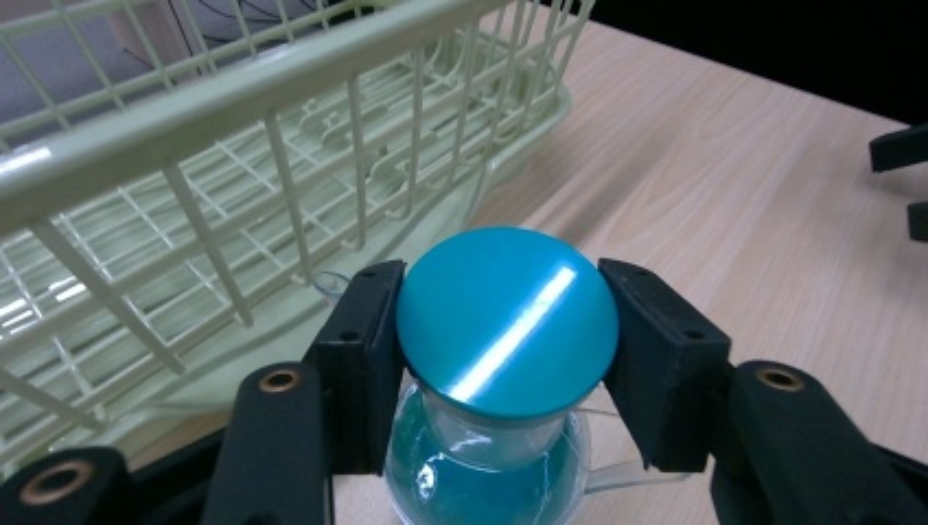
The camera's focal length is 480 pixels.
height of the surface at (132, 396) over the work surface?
Roughly 1.8 inches
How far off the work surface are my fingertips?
Roughly 4.8 inches
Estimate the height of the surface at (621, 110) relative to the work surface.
Roughly 0.0 inches
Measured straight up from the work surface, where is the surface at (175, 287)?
Roughly 1.2 inches
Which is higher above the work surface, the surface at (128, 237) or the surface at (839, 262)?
The surface at (128, 237)
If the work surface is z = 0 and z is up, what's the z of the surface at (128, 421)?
Roughly 1.9 inches
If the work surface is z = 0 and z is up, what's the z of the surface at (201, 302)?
Roughly 1.2 inches
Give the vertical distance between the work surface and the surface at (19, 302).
Roughly 1.2 inches
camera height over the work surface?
Roughly 8.4 inches
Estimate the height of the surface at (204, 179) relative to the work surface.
Roughly 1.2 inches
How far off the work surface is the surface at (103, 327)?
Roughly 0.9 inches
